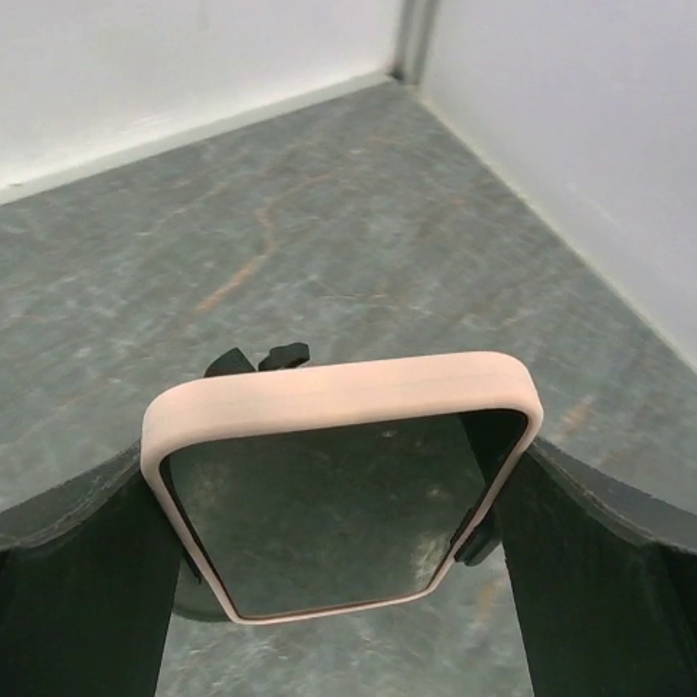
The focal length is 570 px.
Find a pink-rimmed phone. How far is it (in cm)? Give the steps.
Pixel: (320, 492)
Edge pixels: (162, 508), (508, 474)
Size in the image = sqrt((508 - 162)^2 + (508 - 474)^2) = 348 px
True size: about 7.4 cm
Depth = focal length * true size / size in the image = 570 * 7.4 / 348 = 12.1 cm
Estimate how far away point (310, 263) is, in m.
0.44
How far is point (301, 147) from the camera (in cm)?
50.7
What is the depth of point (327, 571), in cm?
15.2
